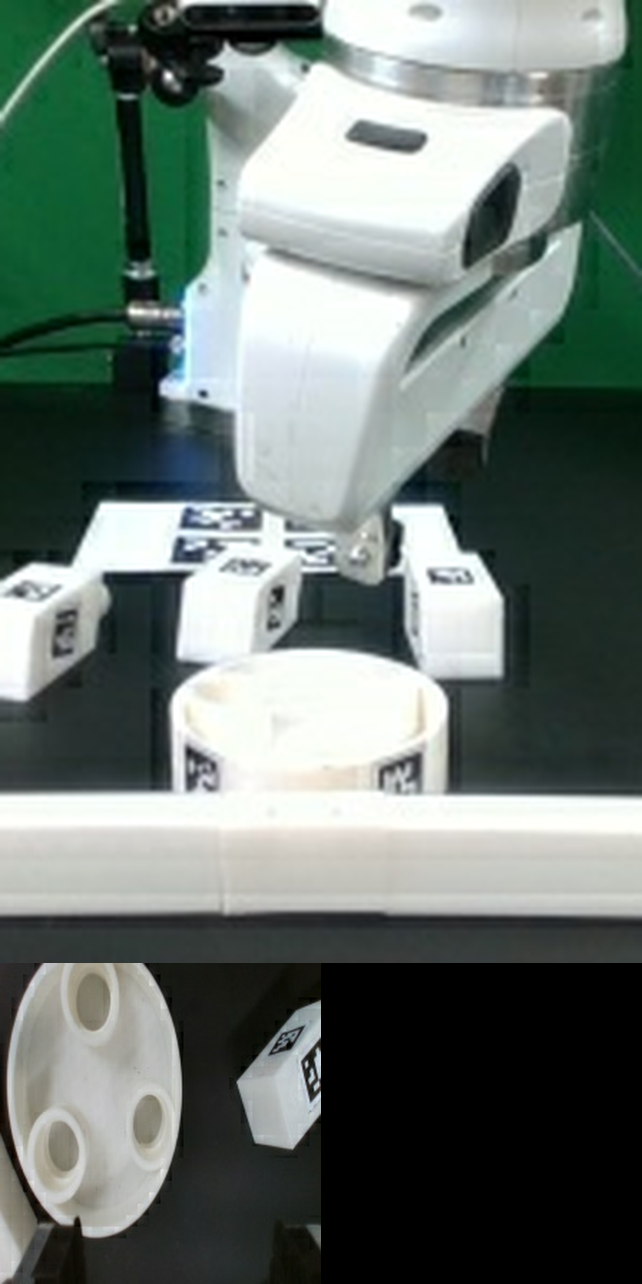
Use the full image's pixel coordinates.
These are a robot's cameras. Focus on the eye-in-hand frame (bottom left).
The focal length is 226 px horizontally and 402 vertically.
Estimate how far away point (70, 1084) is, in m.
0.150
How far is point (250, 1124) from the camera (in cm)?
19.2
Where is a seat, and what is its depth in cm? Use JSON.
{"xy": [86, 1092], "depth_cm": 15.2}
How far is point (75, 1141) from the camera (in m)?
0.158
